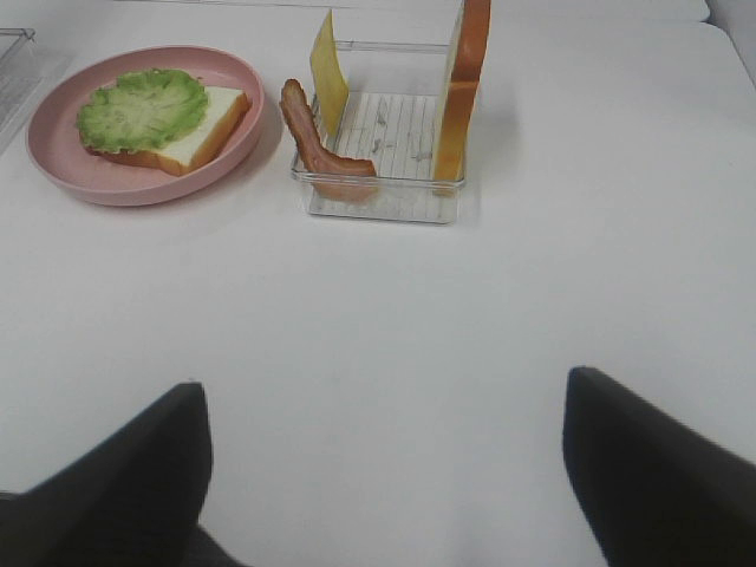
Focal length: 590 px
Prompt: A mislabeled point sits on the bacon strip at (319, 160) although it was supposed to mark the crust at (470, 34). Is the mistake an offset to the left or right? Answer in JSON.
Response: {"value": "left"}

Prompt: If this image were mirrored left-to-right, would the bacon strip at (319, 160) then be to the right or left of the crust at (470, 34)? Answer in JSON.
Response: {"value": "right"}

